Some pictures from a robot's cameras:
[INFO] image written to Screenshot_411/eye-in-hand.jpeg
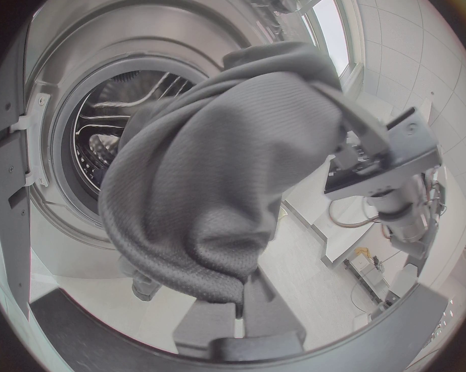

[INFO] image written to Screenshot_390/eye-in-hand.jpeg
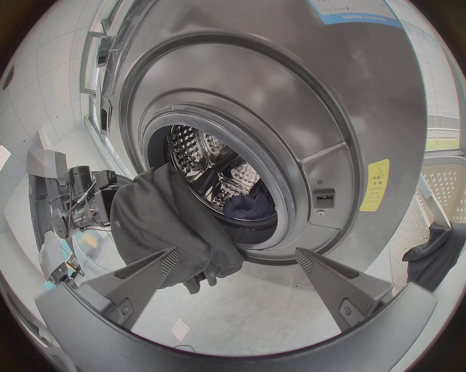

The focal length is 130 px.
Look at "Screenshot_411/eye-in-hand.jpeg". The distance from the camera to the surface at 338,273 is 4 feet.
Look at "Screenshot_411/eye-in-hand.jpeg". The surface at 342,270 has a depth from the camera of 5 feet.
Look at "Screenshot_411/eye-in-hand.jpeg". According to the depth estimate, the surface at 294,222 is 6 feet from the camera.
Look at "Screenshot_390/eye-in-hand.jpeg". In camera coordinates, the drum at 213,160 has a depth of 2 feet.
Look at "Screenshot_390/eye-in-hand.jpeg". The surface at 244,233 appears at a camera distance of 1 foot.
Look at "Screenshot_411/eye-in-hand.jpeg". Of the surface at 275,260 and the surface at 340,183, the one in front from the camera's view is the surface at 340,183.
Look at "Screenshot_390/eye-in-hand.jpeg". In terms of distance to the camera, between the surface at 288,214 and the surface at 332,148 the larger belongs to the surface at 288,214.
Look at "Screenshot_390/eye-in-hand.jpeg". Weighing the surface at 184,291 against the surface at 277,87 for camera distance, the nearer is the surface at 277,87.
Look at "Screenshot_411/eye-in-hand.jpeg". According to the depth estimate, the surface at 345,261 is 5 feet from the camera.
